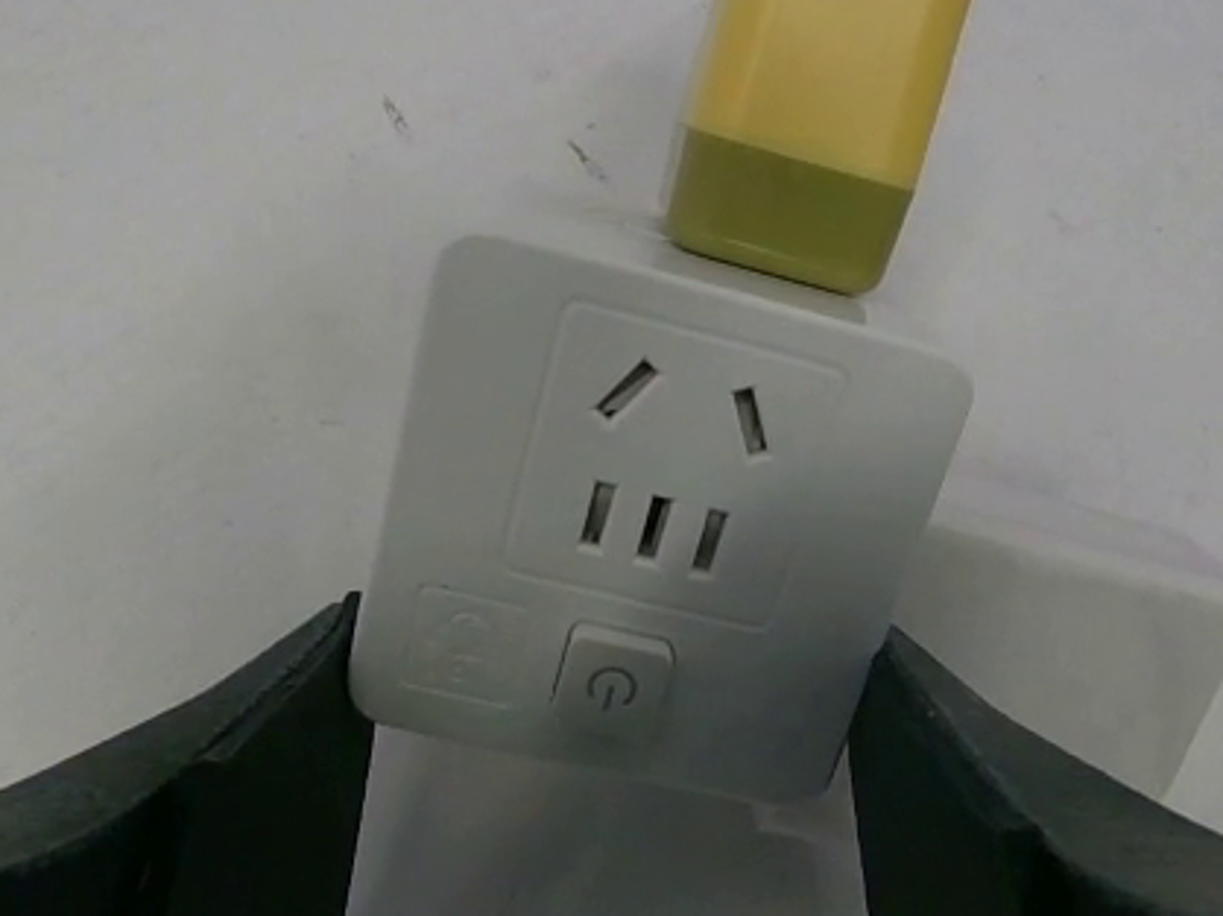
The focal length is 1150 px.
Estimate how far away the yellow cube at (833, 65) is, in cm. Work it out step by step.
True size ≈ 2.6 cm
Opposite edges: (710, 29), (940, 97)
Size in pixels = √((940 - 710)² + (97 - 29)²) = 240 px
Depth = focal length × true size / size in pixels = 1150 × 2.6 / 240 = 12.5 cm
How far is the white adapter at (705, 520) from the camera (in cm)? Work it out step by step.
True size ≈ 5.5 cm
Opposite edges: (398, 453), (906, 565)
Size in pixels = √((906 - 398)² + (565 - 453)²) = 520 px
Depth = focal length × true size / size in pixels = 1150 × 5.5 / 520 = 12.2 cm
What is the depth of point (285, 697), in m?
0.111
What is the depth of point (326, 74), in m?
0.214
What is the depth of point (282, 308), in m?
0.195
